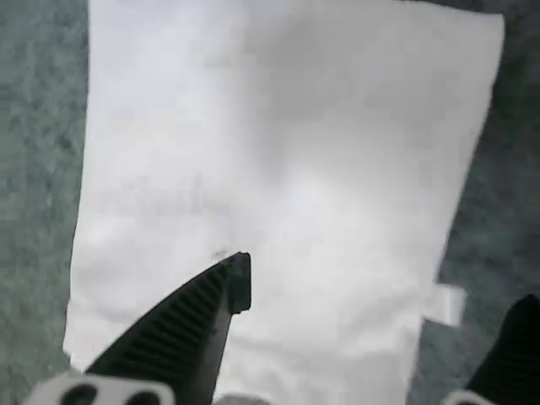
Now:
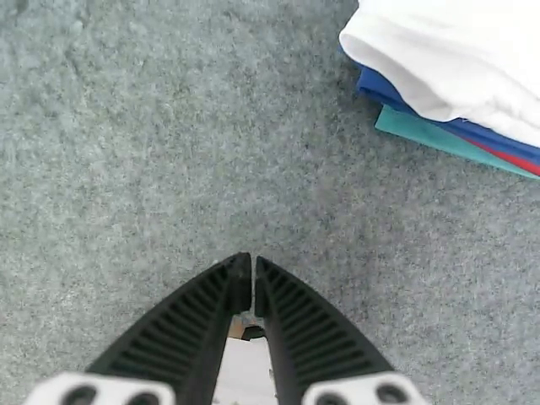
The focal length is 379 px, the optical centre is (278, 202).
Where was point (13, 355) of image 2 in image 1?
out of view
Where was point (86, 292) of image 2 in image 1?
out of view
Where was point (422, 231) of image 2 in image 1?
out of view
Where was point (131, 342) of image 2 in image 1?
on the gripper
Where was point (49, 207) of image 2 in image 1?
out of view
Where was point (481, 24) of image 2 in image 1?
out of view
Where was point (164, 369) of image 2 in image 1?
on the gripper
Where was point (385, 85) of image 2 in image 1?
out of view
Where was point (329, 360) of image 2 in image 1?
on the gripper
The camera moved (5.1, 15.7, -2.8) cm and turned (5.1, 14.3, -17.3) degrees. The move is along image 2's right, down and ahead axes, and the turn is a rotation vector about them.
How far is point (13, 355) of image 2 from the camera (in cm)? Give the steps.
Match in image 1: out of view, so can't triangulate
Depth by eye ≈ 23.6 cm
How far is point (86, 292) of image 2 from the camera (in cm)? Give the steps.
Match in image 1: out of view, so can't triangulate
Depth by eye ≈ 23.0 cm
